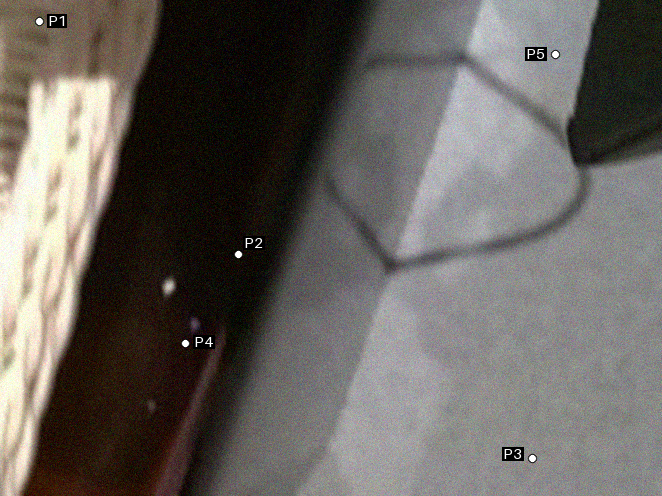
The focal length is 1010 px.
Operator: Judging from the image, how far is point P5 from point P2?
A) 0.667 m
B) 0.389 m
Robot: B) 0.389 m
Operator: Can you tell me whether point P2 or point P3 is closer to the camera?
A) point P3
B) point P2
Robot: B) point P2
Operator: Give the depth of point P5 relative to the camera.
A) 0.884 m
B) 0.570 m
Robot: B) 0.570 m
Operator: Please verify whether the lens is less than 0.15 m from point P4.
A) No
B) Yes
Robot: A) No
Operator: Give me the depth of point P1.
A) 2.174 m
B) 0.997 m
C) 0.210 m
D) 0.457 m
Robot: C) 0.210 m
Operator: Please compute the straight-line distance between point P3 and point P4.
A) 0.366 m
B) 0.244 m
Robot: A) 0.366 m
